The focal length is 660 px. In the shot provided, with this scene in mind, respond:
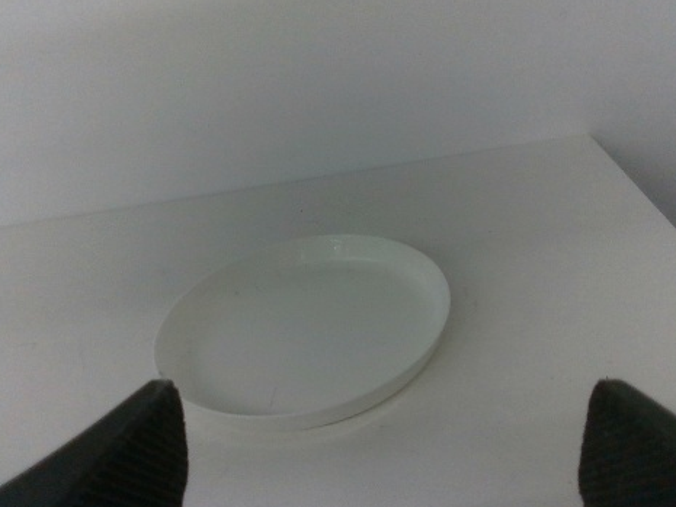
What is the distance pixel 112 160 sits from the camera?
2.057 feet

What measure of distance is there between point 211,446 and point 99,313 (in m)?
0.187

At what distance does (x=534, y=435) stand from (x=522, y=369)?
1.86 inches

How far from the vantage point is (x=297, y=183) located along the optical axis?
634 mm

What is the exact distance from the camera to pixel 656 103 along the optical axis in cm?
60.9

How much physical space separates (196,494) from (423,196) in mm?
328

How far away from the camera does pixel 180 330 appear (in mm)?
429

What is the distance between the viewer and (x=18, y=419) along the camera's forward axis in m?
0.387

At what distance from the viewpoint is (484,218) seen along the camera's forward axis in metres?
0.509

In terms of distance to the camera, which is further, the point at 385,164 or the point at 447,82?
the point at 385,164

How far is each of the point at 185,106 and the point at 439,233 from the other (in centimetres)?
26.7

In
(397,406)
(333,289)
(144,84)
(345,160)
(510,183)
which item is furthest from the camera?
(345,160)

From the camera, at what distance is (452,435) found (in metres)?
0.321

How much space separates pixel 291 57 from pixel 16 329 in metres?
0.316

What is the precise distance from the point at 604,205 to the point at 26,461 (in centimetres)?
42.1

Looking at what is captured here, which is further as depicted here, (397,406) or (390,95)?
(390,95)

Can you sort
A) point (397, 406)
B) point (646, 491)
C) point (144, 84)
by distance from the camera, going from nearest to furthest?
point (646, 491)
point (397, 406)
point (144, 84)

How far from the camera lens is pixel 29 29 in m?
0.567

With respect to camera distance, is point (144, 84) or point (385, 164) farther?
point (385, 164)

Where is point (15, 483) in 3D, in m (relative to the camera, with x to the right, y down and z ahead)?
(-0.040, 0.029, 0.083)

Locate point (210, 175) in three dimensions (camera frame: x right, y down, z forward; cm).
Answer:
(-12.4, -7.6, 63.7)

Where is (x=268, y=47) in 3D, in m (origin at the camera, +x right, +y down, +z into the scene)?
(-0.061, -0.181, 0.577)

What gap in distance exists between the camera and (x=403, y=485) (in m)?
0.300
